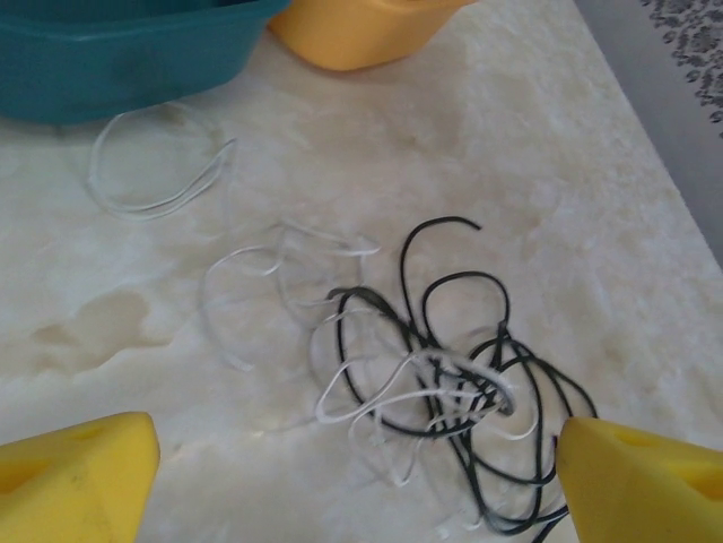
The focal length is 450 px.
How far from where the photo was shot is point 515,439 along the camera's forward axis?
25.2 cm

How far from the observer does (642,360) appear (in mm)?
344

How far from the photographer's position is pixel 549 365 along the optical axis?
0.281 meters

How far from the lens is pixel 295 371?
8.01 inches

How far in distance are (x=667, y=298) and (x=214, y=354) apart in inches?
15.91

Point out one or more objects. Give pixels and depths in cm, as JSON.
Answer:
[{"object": "table", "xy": [542, 170], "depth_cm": 37.3}]

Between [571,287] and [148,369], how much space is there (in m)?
0.292

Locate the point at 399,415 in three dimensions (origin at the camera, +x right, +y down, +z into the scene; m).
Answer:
(0.023, 0.070, 0.222)

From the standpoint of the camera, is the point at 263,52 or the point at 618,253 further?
the point at 618,253

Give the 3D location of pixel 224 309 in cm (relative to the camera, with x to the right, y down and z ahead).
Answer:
(-5.8, 1.5, 19.8)

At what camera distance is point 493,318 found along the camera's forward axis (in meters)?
0.279

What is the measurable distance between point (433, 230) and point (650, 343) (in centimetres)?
22.3

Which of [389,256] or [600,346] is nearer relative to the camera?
[389,256]

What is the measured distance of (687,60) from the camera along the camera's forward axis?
0.547m

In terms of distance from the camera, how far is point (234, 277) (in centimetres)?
20.5

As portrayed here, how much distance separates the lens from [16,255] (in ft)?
0.544

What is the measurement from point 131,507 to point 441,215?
0.795ft

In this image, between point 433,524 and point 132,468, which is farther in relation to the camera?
point 433,524
